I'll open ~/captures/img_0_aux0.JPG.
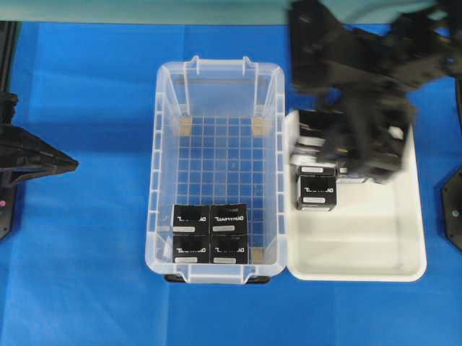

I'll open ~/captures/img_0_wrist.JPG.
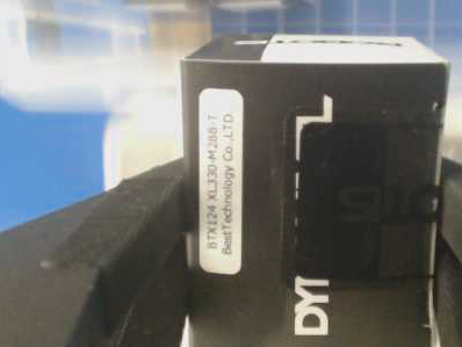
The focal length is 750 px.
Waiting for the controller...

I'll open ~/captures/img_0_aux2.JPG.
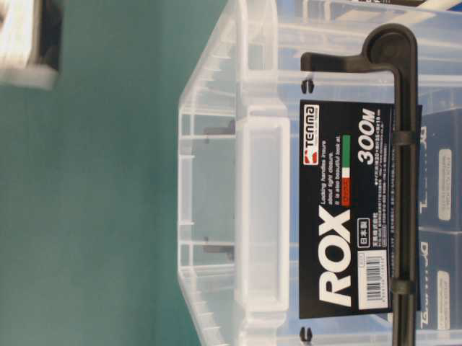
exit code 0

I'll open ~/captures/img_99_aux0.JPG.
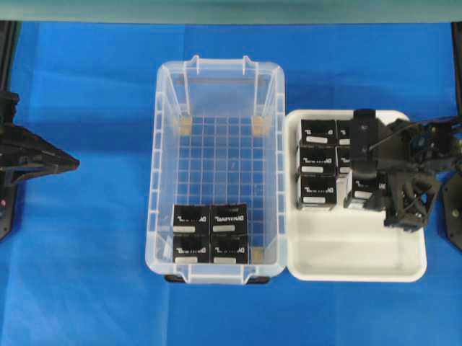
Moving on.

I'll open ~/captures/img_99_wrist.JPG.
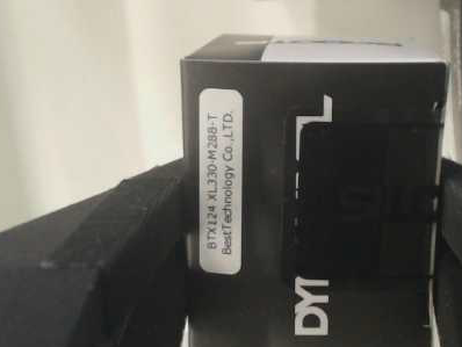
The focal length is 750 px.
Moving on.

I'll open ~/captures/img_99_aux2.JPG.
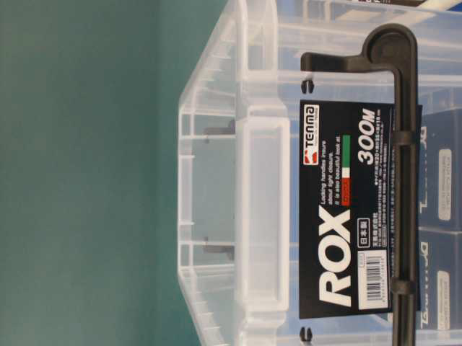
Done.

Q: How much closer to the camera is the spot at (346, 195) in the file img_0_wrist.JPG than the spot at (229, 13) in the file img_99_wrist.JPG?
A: 0.115 metres.
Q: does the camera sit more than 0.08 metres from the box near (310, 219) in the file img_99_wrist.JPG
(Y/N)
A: Y.
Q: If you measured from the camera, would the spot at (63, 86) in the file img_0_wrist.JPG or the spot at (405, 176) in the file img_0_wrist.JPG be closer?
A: The spot at (405, 176) in the file img_0_wrist.JPG.
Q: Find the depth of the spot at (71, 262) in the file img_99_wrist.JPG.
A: Around 0.089 metres.
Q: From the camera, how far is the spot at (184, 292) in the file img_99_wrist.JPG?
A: Around 0.138 metres.
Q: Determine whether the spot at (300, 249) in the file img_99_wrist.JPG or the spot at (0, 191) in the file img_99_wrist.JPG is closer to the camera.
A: The spot at (300, 249) in the file img_99_wrist.JPG.
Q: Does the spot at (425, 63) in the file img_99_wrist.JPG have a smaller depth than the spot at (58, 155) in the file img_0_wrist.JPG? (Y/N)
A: Y.
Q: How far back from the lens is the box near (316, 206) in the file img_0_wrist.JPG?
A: Around 0.131 metres.
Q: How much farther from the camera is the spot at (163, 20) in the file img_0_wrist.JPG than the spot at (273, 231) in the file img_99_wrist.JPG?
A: 0.325 metres.
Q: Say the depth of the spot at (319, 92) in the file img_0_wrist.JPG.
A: Around 0.126 metres.
